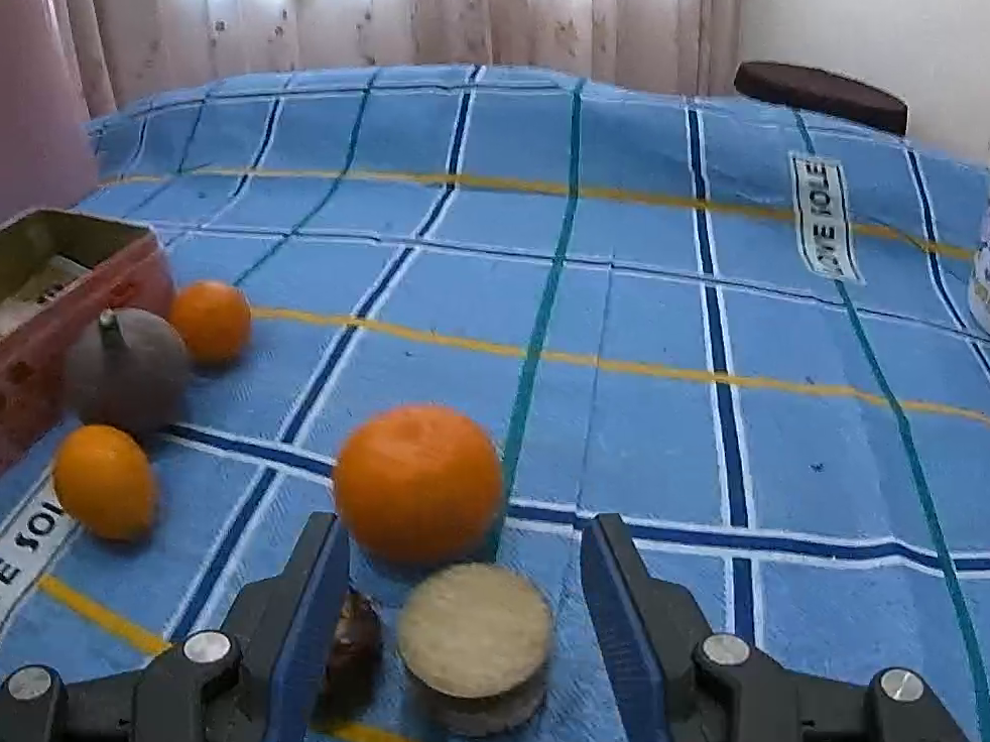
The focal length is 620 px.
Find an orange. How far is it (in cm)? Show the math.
Pixel: (416, 482)
Edges: (333, 484), (502, 484)
Size in pixels = 502 - 333 = 169 px
Real size: about 4.7 cm
Depth = focal length * real size / size in pixels = 620 * 4.7 / 169 = 17.2 cm
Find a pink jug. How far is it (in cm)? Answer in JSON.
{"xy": [8, 122], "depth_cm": 37.4}
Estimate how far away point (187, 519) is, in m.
0.19
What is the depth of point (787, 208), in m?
0.32
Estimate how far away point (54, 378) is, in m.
0.22
